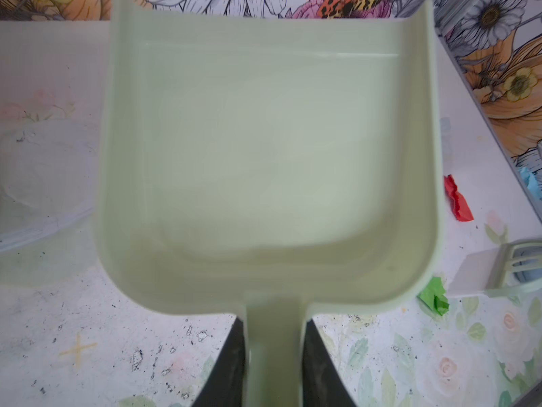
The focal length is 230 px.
distance camera to the dustpan located at x=266, y=158 - 0.10 metres
distance camera to pixel x=44, y=164 - 0.29 metres
distance camera to pixel x=133, y=363 - 0.26 metres
distance camera to pixel x=56, y=103 - 0.31 metres
distance camera to pixel x=378, y=158 - 0.10 metres
distance camera to pixel x=357, y=177 - 0.10 metres
